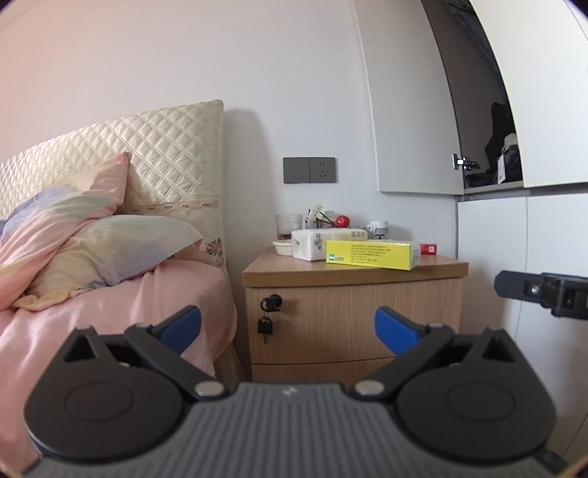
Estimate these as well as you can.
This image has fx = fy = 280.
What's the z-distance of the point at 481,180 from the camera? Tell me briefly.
The camera is separated from the point at 481,180 by 77.7 centimetres.

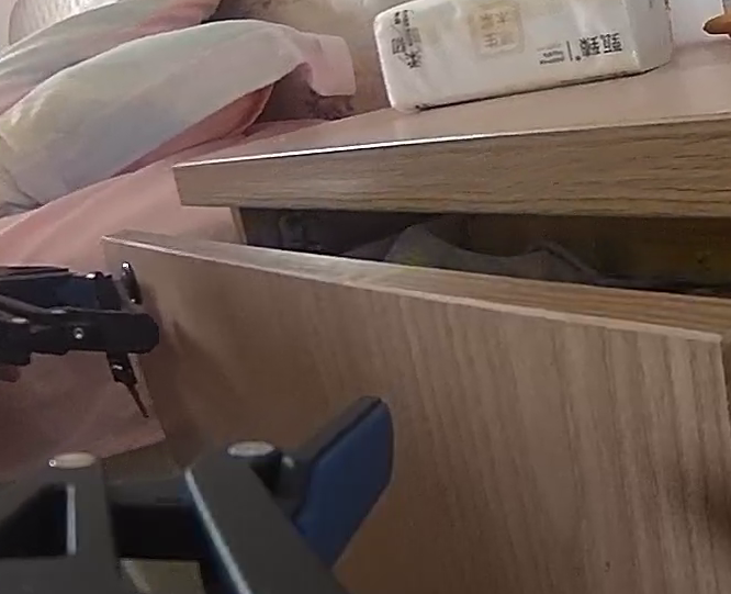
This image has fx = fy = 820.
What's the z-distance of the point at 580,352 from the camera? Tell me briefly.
The camera is separated from the point at 580,352 by 13.0 centimetres.

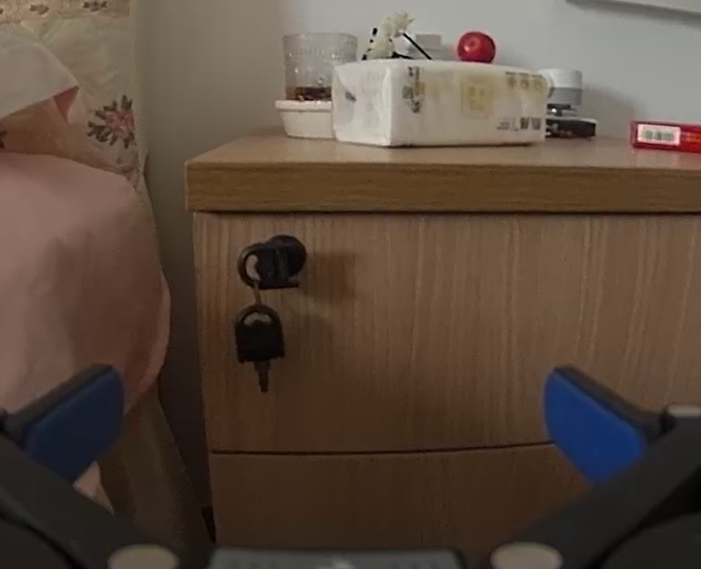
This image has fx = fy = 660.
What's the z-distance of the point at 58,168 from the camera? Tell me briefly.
The camera is separated from the point at 58,168 by 50.7 centimetres.

